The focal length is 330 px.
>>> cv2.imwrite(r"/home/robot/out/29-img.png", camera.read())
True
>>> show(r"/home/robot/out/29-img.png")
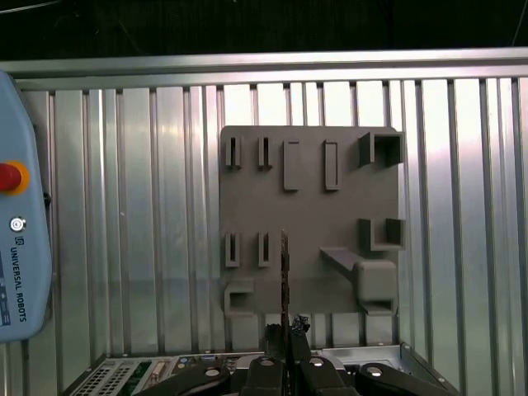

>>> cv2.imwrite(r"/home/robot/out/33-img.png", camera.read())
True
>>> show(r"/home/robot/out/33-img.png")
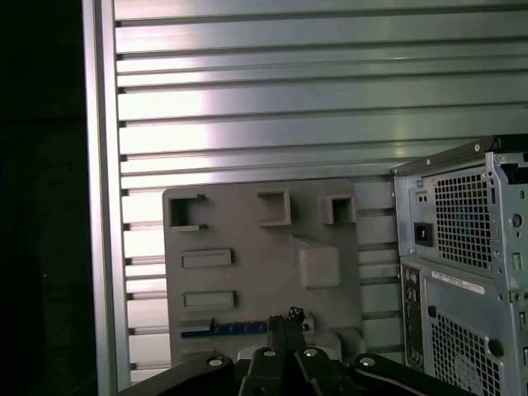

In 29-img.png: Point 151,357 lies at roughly 37.2 centimetres from the camera.
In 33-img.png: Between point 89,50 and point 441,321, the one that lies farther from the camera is point 89,50.
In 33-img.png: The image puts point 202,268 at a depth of 36.4 centimetres.
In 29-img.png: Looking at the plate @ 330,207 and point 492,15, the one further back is point 492,15.
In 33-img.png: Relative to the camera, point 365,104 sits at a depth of 38.1 centimetres.
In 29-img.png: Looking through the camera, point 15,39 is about 115.1 centimetres away.
